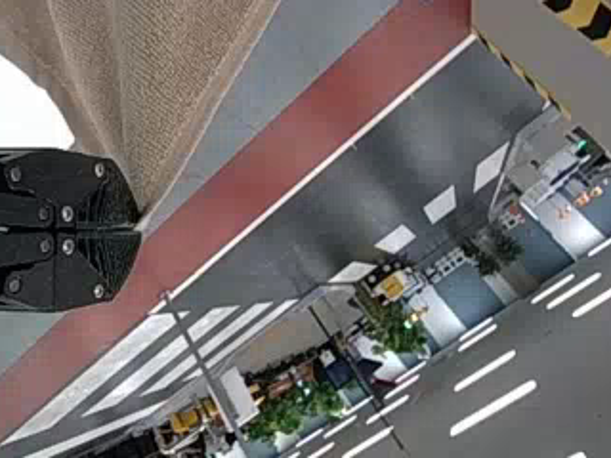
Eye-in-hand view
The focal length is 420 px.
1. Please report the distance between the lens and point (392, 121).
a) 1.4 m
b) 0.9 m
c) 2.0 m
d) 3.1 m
d) 3.1 m
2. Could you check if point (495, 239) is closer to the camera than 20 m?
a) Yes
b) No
a) Yes
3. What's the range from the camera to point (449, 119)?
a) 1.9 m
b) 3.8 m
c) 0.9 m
b) 3.8 m
